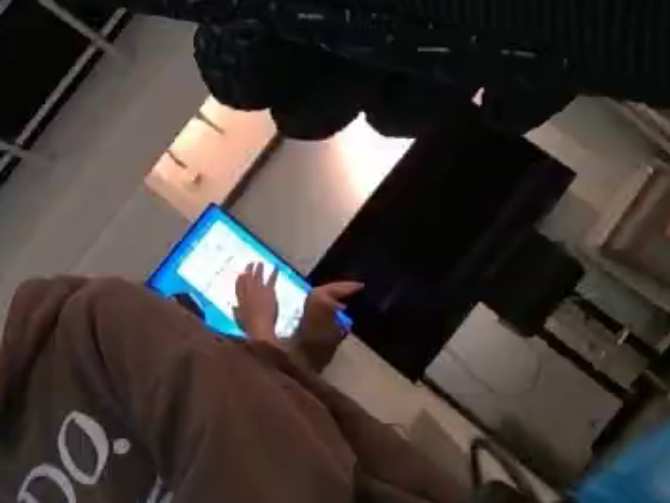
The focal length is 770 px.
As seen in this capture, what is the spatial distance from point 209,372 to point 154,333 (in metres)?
0.08

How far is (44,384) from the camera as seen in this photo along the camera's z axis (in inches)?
29.20

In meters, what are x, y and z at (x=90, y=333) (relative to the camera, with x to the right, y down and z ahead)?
(-0.234, 0.077, 0.726)

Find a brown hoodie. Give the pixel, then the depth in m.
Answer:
[148, 496], 0.672 m

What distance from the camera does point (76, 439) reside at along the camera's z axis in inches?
28.15

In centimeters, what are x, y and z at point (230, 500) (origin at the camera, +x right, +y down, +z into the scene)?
(-8.0, 18.8, 58.8)

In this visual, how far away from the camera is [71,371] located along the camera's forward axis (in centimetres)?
72.5

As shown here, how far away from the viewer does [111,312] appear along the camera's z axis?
729 mm

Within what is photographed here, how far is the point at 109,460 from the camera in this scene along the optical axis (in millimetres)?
696

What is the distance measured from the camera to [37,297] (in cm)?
78.3

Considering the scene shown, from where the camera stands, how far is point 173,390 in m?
0.65

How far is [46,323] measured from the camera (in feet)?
2.49
